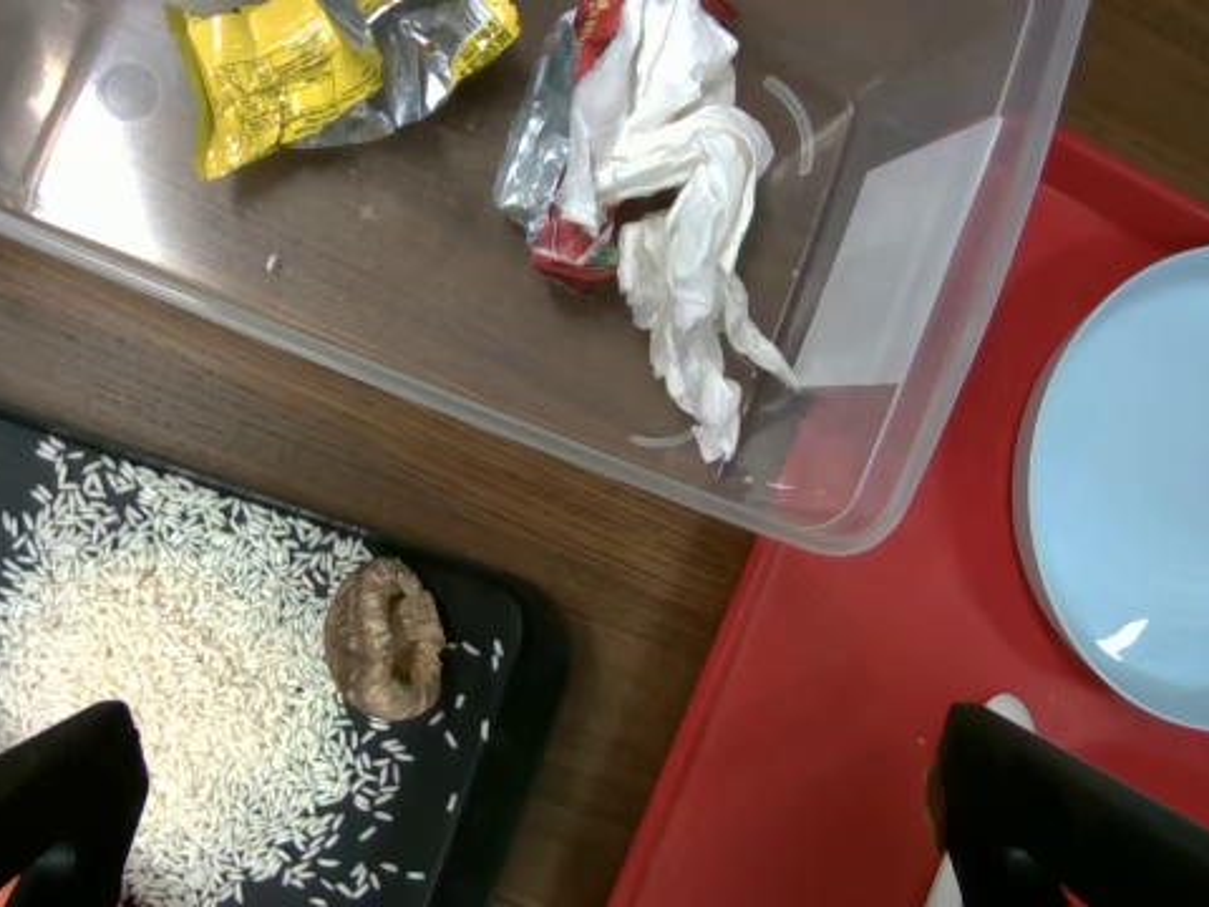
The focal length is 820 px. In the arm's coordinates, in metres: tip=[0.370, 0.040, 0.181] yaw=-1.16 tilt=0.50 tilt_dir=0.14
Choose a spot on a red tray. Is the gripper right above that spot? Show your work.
Red tray: pixel (872, 638)
Where the gripper would land: (462, 564)
Error right in the picture: about 0.154 m
Error up in the picture: about -0.029 m
Picture right, in the arm's axes = (cos(yaw), sin(yaw)) = (cos(-1.16), sin(-1.16)) = (0.399, -0.917)
Picture up, in the arm's axes = (-sin(yaw), cos(yaw)) = (0.917, 0.399)
Move = error right * picture right + error up * picture up = 0.154 * (0.399, -0.917) + (-0.029) * (0.917, 0.399) = (0.035, -0.153) m
Target = tip + move = (0.370, 0.040) + (0.035, -0.153) = (0.405, -0.113) m
Distance to move = sqrt(0.035^2 + (-0.153)^2) = 0.157 m
Lined up (within 0.02 m)? 0.157 >= 0.02, so no
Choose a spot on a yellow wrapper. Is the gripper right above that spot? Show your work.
Yellow wrapper: pixel (283, 71)
Where the gripper would land: (462, 564)
Error right in the picture: about -0.059 m
Error up in the picture: about 0.155 m
Picture right, in the arm's axes = (cos(yaw), sin(yaw)) = (cos(-1.16), sin(-1.16)) = (0.399, -0.917)
Picture up, in the arm's axes = (-sin(yaw), cos(yaw)) = (0.917, 0.399)
Move = error right * picture right + error up * picture up = -0.059 * (0.399, -0.917) + 0.155 * (0.917, 0.399) = (0.119, 0.116) m
Target = tip + move = (0.370, 0.040) + (0.119, 0.116) = (0.489, 0.156) m
Distance to move = sqrt(0.119^2 + 0.116^2) = 0.166 m
Lined up (within 0.02 m)? 0.166 >= 0.02, so no
